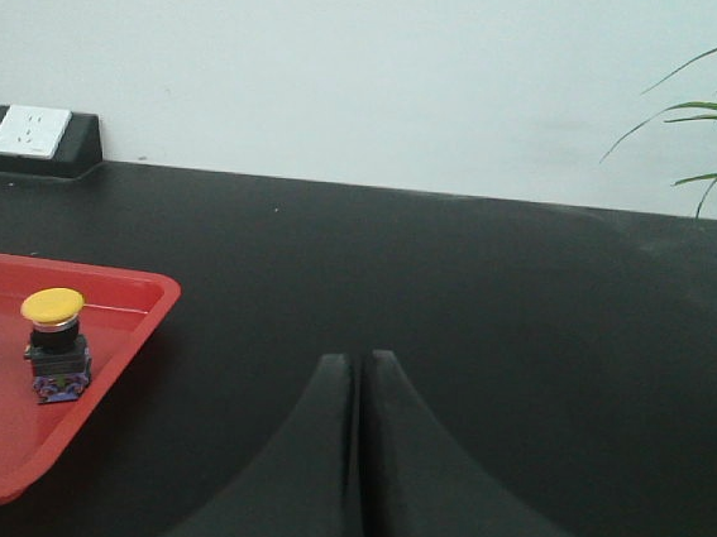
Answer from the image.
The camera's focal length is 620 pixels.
Query: distance from camera to point x=497, y=114? Roughly is fine.
Result: around 0.87 metres
Query: Please estimate how far point x=649, y=259 lies from point x=41, y=125. Roughly is fine.
Result: around 0.83 metres
Query: What depth does the camera see point x=41, y=125 at? Roughly is fine.
Result: around 0.87 metres
